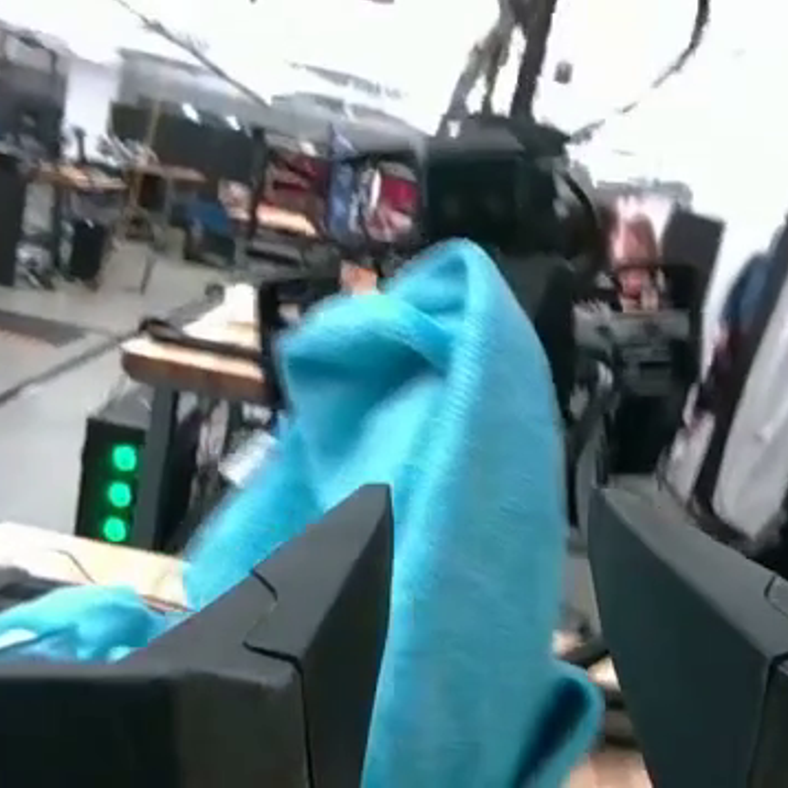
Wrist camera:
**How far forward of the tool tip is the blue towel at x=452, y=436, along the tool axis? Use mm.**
About 61 mm.

